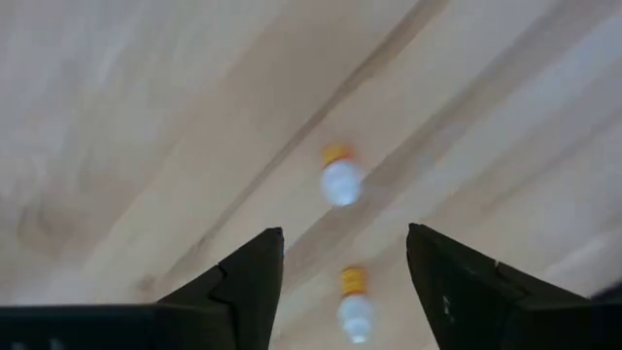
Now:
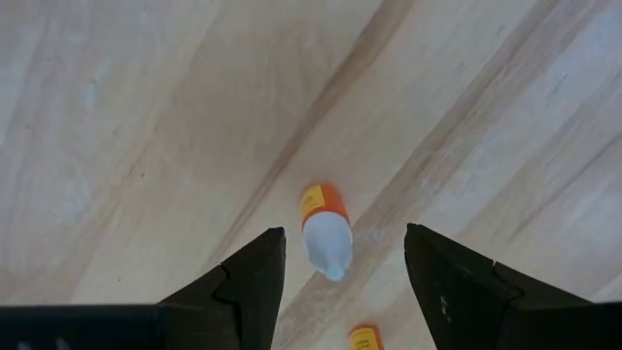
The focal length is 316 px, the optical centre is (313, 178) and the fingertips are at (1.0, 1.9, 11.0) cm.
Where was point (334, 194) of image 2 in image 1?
[351, 152]
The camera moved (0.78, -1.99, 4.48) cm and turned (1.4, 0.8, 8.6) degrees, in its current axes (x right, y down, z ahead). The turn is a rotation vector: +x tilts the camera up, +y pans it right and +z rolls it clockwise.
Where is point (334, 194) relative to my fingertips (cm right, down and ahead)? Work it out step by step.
Same point in image 1: (351, 152)
Lens distortion: small
Corrected for the turn = (351, 152) rotated by (-1.4, -0.8, -8.6) degrees = (343, 155)
Shift in y = 155 − 194 = -39 px
Pixels from centre = 155 − 178 = -23 px
Depth = (focal length × move down − pixels from centre × move ahead) / shift = (316 × (-1.99) − (-23) × 4.48) / (-39) = (-628.84 − (-103.04)) / (-39) = -525.8 / (-39) = 13.5 cm
Right of the camera = (x − centre x) × depth / focal length = (334 − 313) × 13.5 / 316 = 0.9 cm
Down from the camera = (y − centre y) × depth / focal length = (194 − 178) × 13.5 / 316 = 0.7 cm
Offset = (right, down, depth) − fingertips = (0.9, 0.7, 13.5) − (1.0, 1.9, 11.0) = (-0.1, -1.2, 2.5) cm
Would the fingertips close on that exact spot? no
